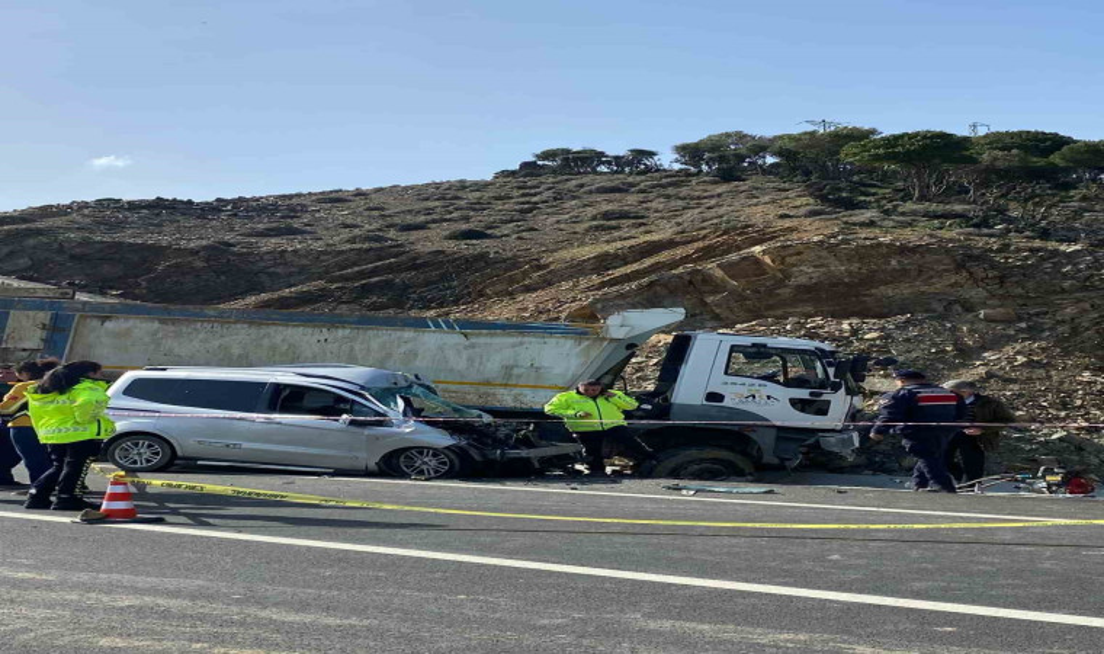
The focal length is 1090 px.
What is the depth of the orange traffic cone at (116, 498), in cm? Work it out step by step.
Endpoints: (118, 476), (118, 520)
True size ≈ 33.0 cm
Size in pixels = 520 − 476 = 44 px
Distance from the camera = focal length × true size / size in pixels = 1090 × 33.0 / 44 = 817.5 cm
